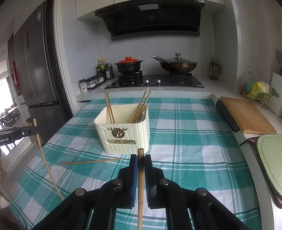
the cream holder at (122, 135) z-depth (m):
0.35
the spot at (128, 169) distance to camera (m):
0.09
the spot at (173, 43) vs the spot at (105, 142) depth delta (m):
0.70
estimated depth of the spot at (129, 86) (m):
0.90
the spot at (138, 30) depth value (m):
1.00
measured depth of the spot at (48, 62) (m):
0.73
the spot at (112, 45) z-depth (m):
1.20
